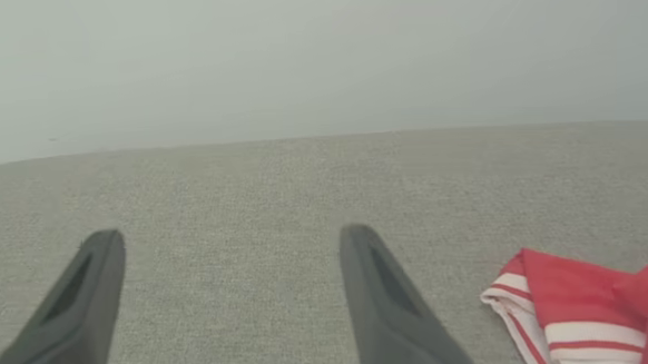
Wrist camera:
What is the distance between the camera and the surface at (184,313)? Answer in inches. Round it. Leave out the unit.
11
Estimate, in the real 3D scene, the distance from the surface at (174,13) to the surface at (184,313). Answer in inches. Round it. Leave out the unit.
19
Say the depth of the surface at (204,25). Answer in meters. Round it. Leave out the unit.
0.66
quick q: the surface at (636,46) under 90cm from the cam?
Yes.
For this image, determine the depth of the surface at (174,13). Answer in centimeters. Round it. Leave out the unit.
66
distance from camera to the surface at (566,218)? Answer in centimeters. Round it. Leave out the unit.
35
